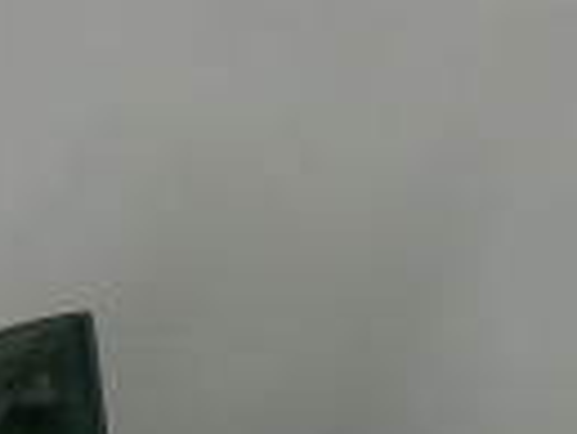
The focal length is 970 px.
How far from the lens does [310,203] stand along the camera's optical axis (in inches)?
5.77

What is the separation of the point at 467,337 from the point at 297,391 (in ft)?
0.080

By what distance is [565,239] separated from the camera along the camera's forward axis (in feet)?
0.457

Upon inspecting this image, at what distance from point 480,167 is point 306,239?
2.9 centimetres

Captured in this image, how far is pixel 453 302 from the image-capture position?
0.445 ft

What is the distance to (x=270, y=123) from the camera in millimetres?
155

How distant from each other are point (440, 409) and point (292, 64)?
6.2cm

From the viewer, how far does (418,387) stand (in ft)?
0.425

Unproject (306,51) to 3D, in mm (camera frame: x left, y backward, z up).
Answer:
(-4, -162, 26)

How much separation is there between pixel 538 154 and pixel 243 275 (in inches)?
1.90

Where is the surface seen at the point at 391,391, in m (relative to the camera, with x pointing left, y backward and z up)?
(-0.014, -0.130, -0.023)

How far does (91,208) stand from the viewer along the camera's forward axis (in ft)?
0.491

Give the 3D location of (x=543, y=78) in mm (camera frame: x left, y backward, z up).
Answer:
(-41, -155, 23)

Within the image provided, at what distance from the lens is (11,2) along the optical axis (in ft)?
0.564

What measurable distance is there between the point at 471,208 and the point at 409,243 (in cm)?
1.1

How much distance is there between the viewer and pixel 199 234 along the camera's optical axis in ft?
0.478

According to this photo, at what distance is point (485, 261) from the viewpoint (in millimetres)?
139

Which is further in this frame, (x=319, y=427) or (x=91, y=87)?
(x=91, y=87)

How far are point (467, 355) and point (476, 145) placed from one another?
0.035m
